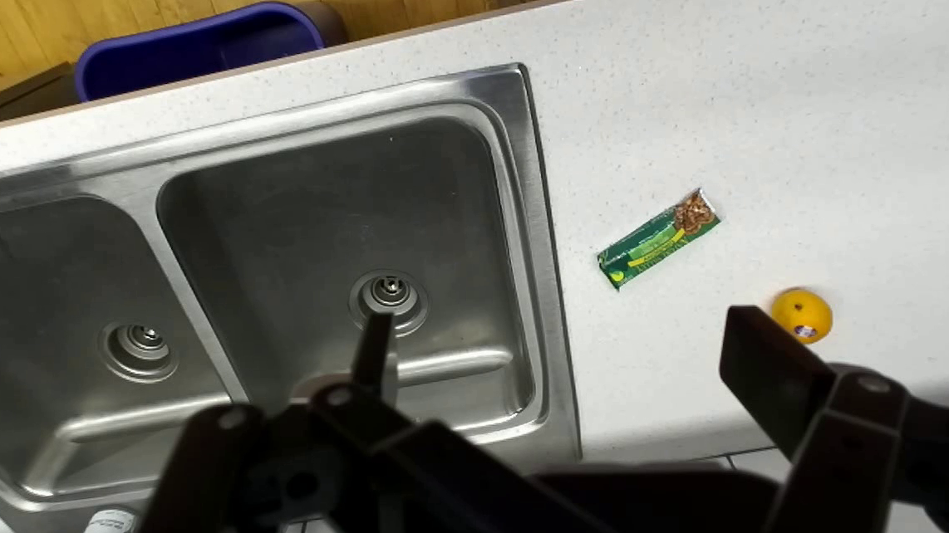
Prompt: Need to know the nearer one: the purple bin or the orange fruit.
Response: The orange fruit

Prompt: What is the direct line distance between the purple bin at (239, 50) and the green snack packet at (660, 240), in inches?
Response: 26 in

